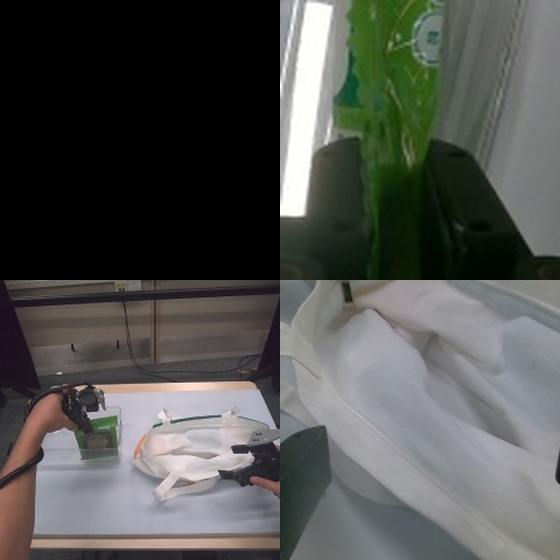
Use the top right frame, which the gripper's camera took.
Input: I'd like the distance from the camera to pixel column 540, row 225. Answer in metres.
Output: 0.243
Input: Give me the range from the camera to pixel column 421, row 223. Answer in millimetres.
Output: 94
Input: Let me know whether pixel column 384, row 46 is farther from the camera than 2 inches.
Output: yes
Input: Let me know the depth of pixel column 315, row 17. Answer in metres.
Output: 0.227
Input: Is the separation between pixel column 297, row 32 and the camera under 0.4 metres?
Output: yes
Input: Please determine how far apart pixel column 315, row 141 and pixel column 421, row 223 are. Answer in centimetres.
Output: 14.7
